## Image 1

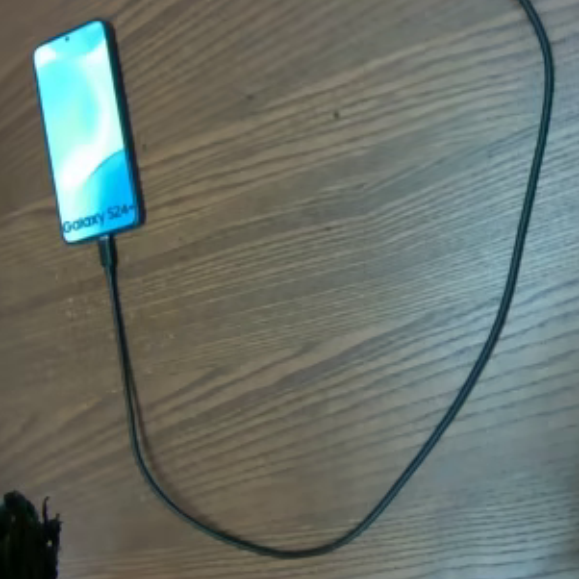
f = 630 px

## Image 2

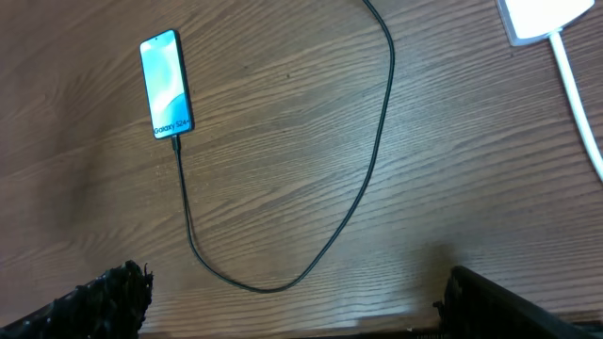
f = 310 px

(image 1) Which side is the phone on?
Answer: Left.
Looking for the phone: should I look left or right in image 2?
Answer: Left.
